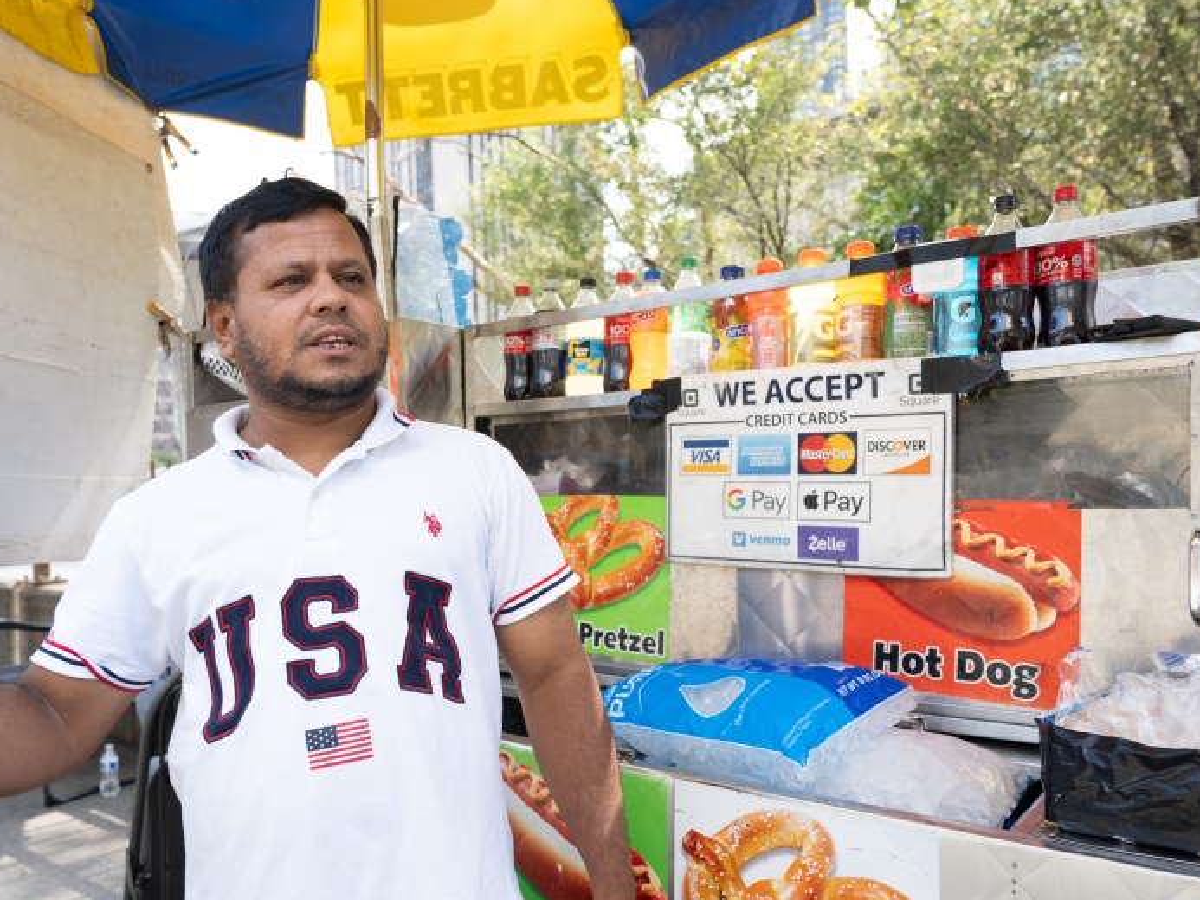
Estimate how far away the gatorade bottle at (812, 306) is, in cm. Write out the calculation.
Edges: (812, 248), (812, 363)
True size ≈ 27.1 cm
Size in the image = 363 - 248 = 115 px
Focal length ≈ 980 px
Distance = focal length · true size / size in the image = 980 · 27.1 / 115 = 230.9 cm
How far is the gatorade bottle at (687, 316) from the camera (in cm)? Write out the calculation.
Edges: (690, 256), (689, 374)
True size ≈ 30.3 cm
Size in the image = √((690 - 689)² + (374 - 256)²) = 118 px
Distance = focal length · true size / size in the image = 980 · 30.3 / 118 = 251.6 cm
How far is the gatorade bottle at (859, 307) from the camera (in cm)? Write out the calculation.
Edges: (859, 239), (859, 360)
True size ≈ 27.5 cm
Size in the image = 360 - 239 = 121 px
Distance = focal length · true size / size in the image = 980 · 27.5 / 121 = 222.7 cm
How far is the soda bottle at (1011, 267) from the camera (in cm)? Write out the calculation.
Edges: (1004, 194), (1007, 351)
True size ≈ 33.1 cm
Size in the image = √((1007 - 1004)² + (351 - 194)²) = 157 px
Distance = focal length · true size / size in the image = 980 · 33.1 / 157 = 206.6 cm
